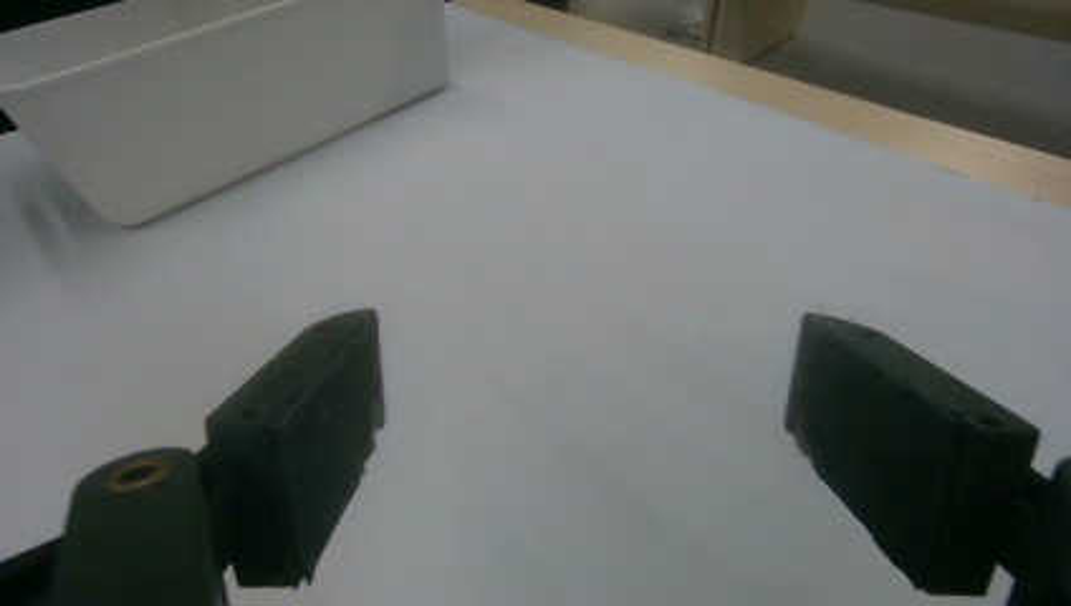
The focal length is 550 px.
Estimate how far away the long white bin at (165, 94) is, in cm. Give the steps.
Actual size ~ 25.8 cm
Edge pixels: (34, 138), (443, 26)
Size in pixels = sqrt((443 - 34)**2 + (138 - 26)**2) = 424 px
Distance = focal length * actual size / size in pixels = 550 * 25.8 / 424 = 33.5 cm
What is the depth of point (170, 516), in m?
0.05
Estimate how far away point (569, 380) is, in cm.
24.0
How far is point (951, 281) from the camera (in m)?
0.26
